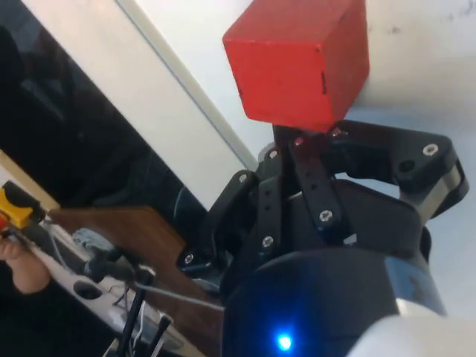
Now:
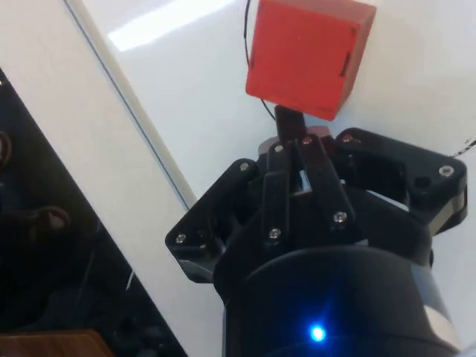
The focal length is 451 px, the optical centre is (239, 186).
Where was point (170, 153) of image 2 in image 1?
[155, 28]
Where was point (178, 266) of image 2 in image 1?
[197, 151]
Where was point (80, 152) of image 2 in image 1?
[72, 34]
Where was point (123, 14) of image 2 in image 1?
out of view
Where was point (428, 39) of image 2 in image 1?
out of view
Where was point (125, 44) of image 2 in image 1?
out of view
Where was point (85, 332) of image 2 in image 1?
[141, 207]
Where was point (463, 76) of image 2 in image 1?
out of view
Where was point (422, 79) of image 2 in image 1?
out of view
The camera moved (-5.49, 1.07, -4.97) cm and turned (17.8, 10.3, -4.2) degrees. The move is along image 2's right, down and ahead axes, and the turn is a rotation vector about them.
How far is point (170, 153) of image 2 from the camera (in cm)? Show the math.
In image 1: (155, 28)
Lens distortion: small
Without the rotation = (155, 28) rotated by (-17.8, -10.3, 4.2) degrees = (81, 162)
Parallax in x = 81 - 170 = -89 px
Pixels from centre = 81 - 239 = -158 px
Depth = (focal length * move right - pixels from centre * move ahead) / parallax = (451 * (-5.49) - (-158) * (-4.97)) / (-89) = (-2475.99 - 785.26) / (-89) = -3261.25 / (-89) = 36.6 cm
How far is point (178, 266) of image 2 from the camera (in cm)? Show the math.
In image 1: (197, 151)
Lens distortion: small
Without the rotation = (197, 151) rotated by (-17.8, -10.3, 4.2) degrees = (108, 288)
Parallax in x = 108 - 178 = -70 px
Pixels from centre = 108 - 239 = -131 px
Depth = (focal length * move right - pixels from centre * move ahead) / parallax = (451 * (-5.49) - (-131) * (-4.97)) / (-70) = (-2475.99 - 651.07) / (-70) = -3127.06 / (-70) = 44.7 cm
